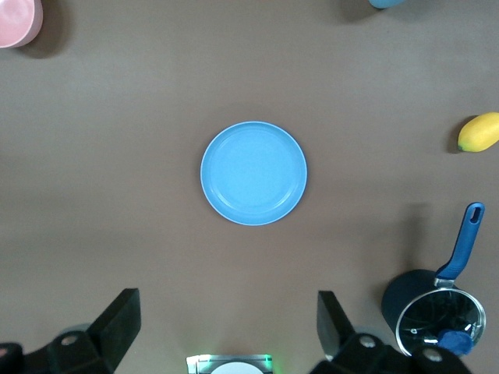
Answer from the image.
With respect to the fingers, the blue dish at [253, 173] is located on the right.
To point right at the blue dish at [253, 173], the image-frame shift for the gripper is up.
